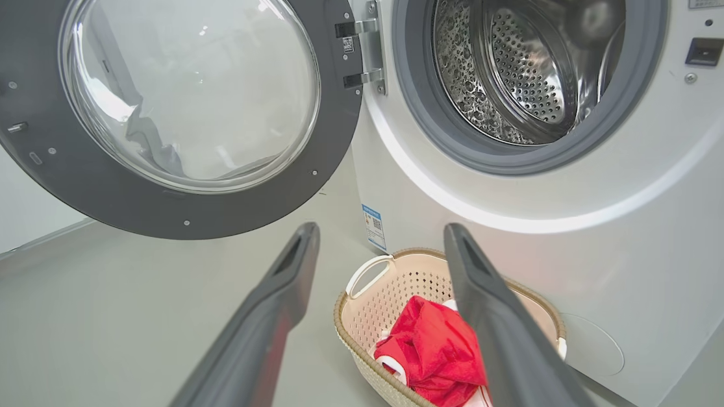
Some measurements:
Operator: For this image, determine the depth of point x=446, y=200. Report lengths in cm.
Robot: 51.1 cm.
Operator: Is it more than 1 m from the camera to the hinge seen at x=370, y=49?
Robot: Nope.
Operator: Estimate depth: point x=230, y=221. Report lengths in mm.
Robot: 482 mm.
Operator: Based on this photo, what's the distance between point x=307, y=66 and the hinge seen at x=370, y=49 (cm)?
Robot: 10.6 cm.
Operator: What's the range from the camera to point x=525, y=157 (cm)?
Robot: 40.6 cm.
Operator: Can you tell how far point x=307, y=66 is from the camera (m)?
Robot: 0.446 m.
